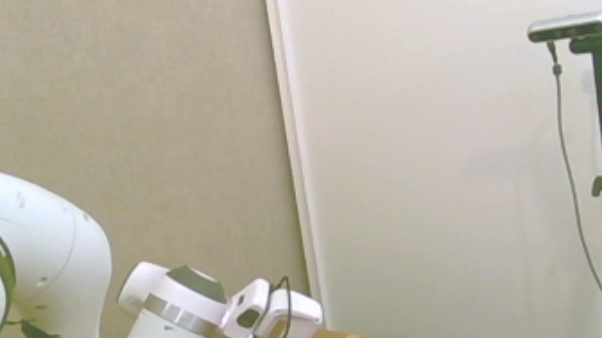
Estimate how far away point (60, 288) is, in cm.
66.6
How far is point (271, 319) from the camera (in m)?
0.95
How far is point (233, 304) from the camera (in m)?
0.96
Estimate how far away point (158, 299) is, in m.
0.84
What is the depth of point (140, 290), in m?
0.89
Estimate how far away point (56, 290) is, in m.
0.66
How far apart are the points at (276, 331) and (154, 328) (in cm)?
19.0
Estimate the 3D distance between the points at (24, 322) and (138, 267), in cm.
23.6
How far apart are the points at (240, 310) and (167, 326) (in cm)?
13.0
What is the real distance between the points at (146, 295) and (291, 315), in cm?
19.5
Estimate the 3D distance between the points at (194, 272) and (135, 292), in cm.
9.5
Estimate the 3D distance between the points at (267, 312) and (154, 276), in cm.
15.6
